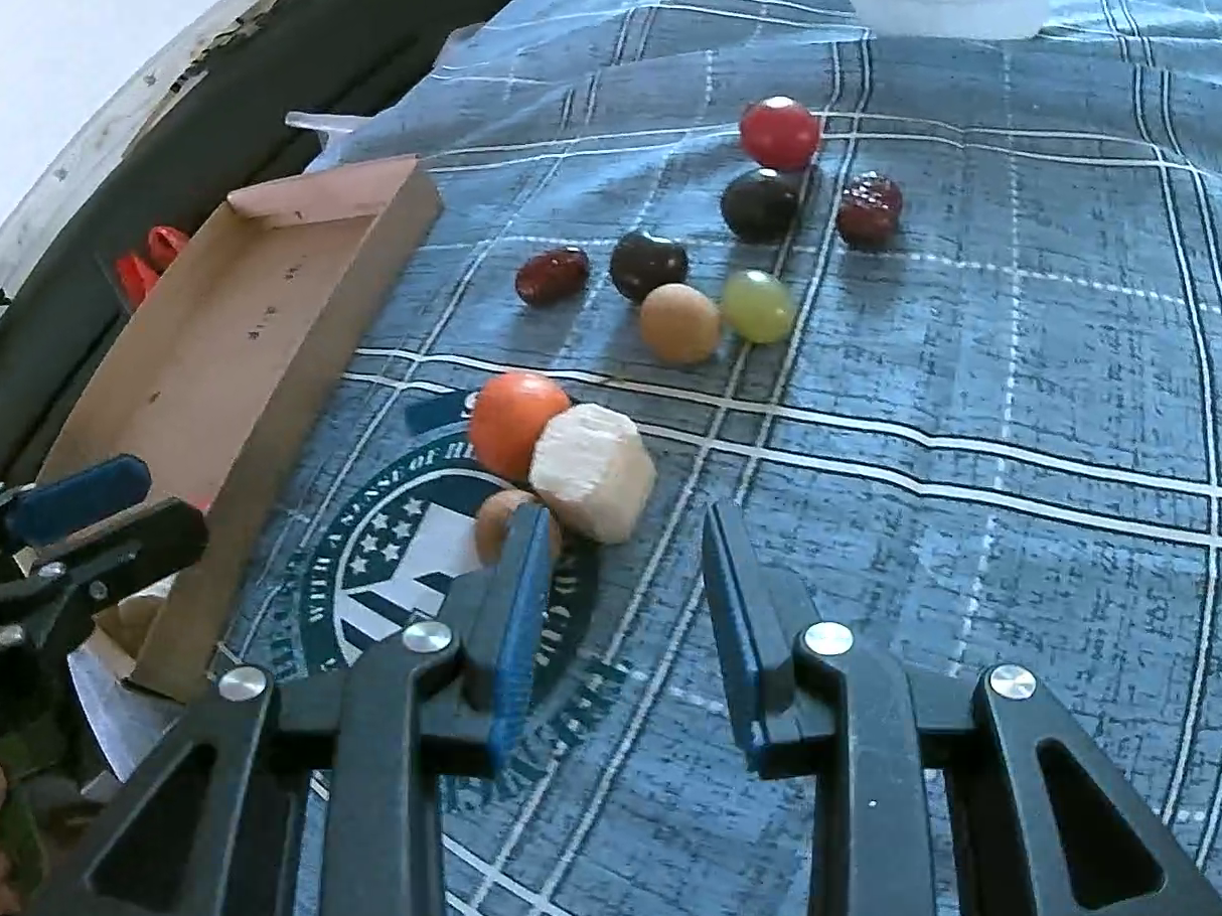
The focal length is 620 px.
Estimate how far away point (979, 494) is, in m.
0.14
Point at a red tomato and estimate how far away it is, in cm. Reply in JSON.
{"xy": [778, 129], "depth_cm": 23.5}
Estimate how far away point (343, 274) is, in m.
0.27
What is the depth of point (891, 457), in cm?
15.9
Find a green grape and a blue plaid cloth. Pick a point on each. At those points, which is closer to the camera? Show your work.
Green grape: pixel (756, 301), depth ~ 19.0 cm
Blue plaid cloth: pixel (1113, 433), depth ~ 13.3 cm
Comparison: 13.3 < 19.0
Closer to the camera: blue plaid cloth
